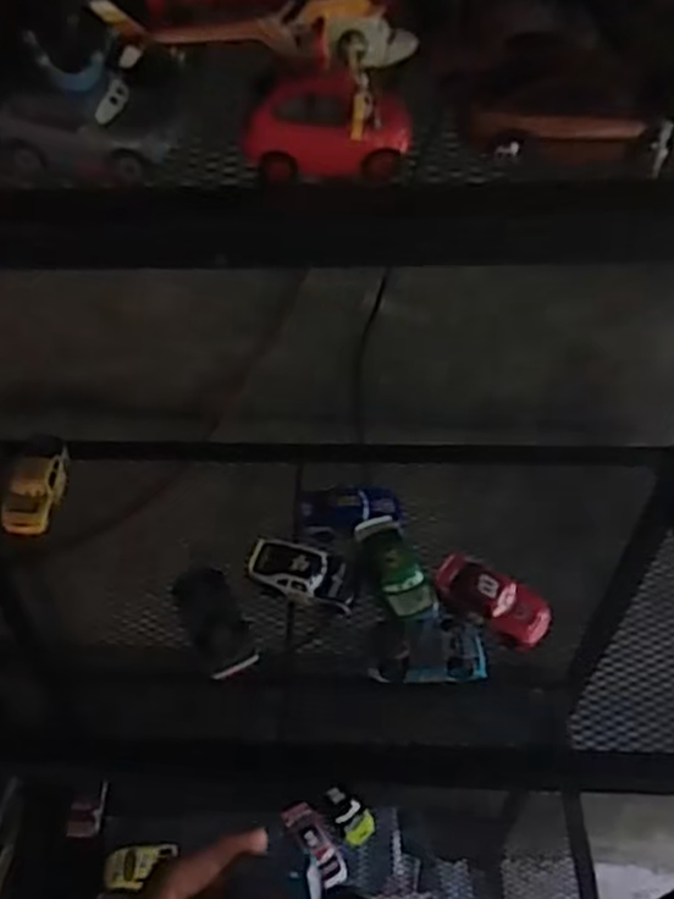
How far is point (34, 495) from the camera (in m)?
0.590
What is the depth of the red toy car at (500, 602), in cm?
53.6
